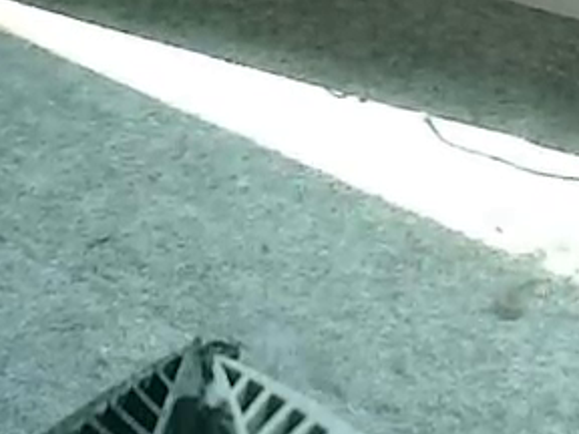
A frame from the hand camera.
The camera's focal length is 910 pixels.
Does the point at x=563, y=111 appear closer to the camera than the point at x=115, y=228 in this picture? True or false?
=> False.
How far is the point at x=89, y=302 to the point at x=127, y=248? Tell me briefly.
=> About 1.2 inches.
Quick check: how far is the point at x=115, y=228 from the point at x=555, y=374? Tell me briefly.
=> They're about 7.1 inches apart.
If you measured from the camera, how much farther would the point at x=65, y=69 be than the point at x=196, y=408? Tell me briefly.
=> Around 13.0 inches deeper.
